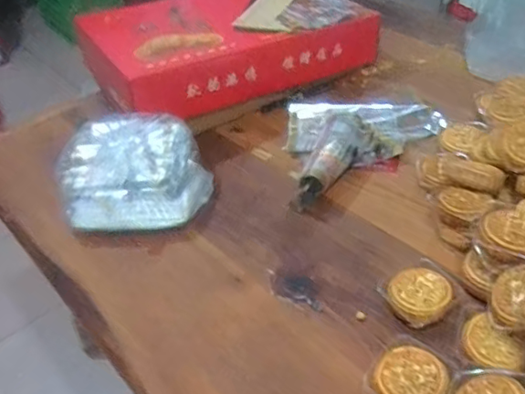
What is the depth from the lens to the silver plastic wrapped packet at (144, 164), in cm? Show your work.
Opposite edges: (55, 175), (213, 175)
Actual size across the view ~ 22.6 cm
Apparent size = 213 - 55 = 158 px
Focal length ~ 570 px
Depth = focal length * actual size / apparent size = 570 * 22.6 / 158 = 81.5 cm
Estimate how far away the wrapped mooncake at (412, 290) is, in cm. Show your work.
Opposite edges: (393, 314), (447, 275)
Actual size across the view ~ 7.2 cm
Apparent size = sqrt((447 - 393)**2 + (314 - 275)**2) = 67 px
Depth = focal length * actual size / apparent size = 570 * 7.2 / 67 = 61.3 cm
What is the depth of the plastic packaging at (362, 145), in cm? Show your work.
Opposite edges: (295, 203), (445, 119)
Actual size across the view ~ 26.6 cm
Apparent size = sqrt((445 - 295)**2 + (203 - 119)**2) = 172 px
Depth = focal length * actual size / apparent size = 570 * 26.6 / 172 = 88.2 cm
